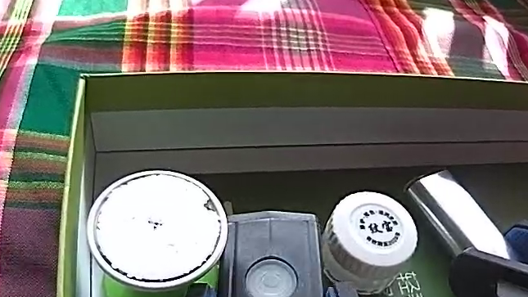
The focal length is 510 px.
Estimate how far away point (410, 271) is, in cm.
16.0
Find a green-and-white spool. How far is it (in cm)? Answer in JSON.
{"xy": [155, 231], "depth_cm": 11.8}
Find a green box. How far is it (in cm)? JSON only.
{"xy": [283, 141], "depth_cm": 17.8}
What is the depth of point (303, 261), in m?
0.13
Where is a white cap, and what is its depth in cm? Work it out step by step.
Pixel: (370, 238)
Edges: (327, 221), (407, 261)
Apparent span = √((407 - 327)² + (261 - 221)²) = 89 px
Actual span ≈ 2.6 cm
Distance = focal length × actual span / apparent span = 510 × 2.6 / 89 = 14.9 cm
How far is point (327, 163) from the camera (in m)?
0.18
